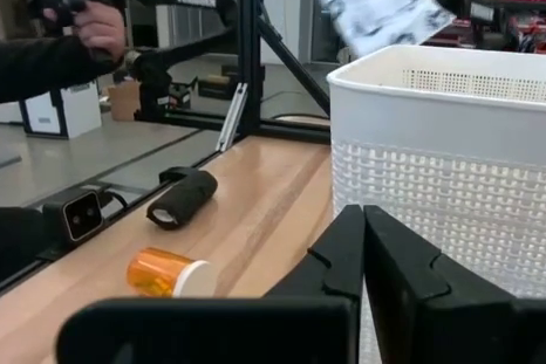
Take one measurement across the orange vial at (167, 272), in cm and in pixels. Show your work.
Physical size ~ 7.5 cm
Edge pixels: (127, 272), (213, 272)
Size in the image = 213 - 127 = 86 px
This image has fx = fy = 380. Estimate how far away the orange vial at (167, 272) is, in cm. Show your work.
Depth = focal length * physical size / size in the image = 380 * 7.5 / 86 = 33.1 cm
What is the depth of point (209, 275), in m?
0.330
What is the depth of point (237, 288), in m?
0.355
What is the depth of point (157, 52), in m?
0.812
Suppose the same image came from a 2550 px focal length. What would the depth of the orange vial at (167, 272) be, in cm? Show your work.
Depth = focal length * physical size / size in the image = 2550 * 7.5 / 86 = 222.4 cm
